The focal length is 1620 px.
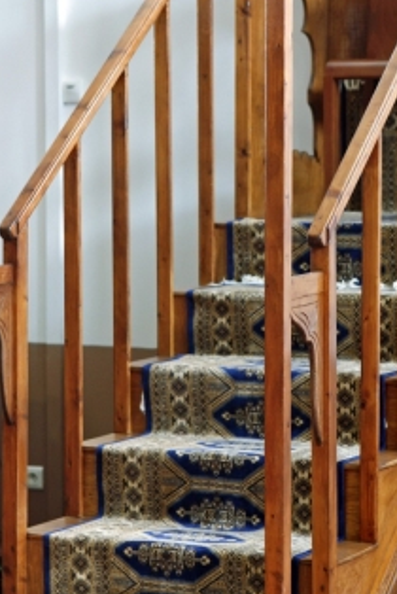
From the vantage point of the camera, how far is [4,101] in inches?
245

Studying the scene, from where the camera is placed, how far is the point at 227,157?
5820 millimetres

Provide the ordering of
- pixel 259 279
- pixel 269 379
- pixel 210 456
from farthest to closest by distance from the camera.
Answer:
pixel 259 279
pixel 210 456
pixel 269 379

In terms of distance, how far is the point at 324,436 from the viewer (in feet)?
12.4

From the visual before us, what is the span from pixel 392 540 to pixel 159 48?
1705 mm

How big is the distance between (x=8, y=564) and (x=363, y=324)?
3.60ft

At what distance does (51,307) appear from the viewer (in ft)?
20.2

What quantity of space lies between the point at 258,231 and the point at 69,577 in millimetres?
1446

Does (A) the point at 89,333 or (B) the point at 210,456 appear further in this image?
(A) the point at 89,333

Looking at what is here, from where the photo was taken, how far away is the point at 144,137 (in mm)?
5946

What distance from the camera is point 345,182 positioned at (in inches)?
150

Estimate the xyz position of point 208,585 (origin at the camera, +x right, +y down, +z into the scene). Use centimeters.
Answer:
(3, 71, 399)

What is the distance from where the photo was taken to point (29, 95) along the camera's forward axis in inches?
243

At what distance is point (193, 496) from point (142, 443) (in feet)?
0.83

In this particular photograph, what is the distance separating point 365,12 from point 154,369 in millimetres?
1800

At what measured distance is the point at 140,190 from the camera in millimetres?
5980

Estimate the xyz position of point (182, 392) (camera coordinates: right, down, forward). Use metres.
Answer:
(-0.05, 0.27, 4.59)

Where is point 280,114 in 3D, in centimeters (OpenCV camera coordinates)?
(18, -40, 350)

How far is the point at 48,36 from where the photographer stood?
610 centimetres

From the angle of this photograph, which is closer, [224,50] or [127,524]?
[127,524]

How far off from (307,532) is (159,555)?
379 millimetres

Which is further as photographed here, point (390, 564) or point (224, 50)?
point (224, 50)

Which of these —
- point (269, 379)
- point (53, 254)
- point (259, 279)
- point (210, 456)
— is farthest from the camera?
point (53, 254)
